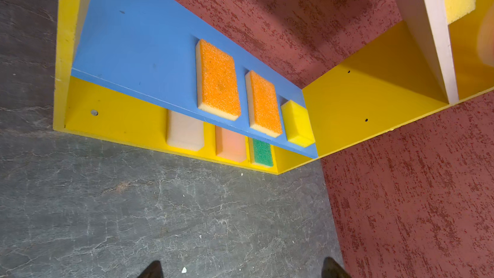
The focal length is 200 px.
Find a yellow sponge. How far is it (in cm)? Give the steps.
Pixel: (295, 113)
Endpoints: (291, 100), (303, 146)
Size in pixels = √((303 - 291)² + (146 - 100)²) = 48 px
Actual size ≈ 10.1 cm
Depth = focal length × actual size / size in pixels = 200 × 10.1 / 48 = 42.1 cm
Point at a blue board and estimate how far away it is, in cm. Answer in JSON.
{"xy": [140, 36], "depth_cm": 27.4}
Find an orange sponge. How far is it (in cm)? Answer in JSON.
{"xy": [218, 93], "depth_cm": 30.8}
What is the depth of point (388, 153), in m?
0.72
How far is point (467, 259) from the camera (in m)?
0.54
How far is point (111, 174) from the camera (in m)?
0.32
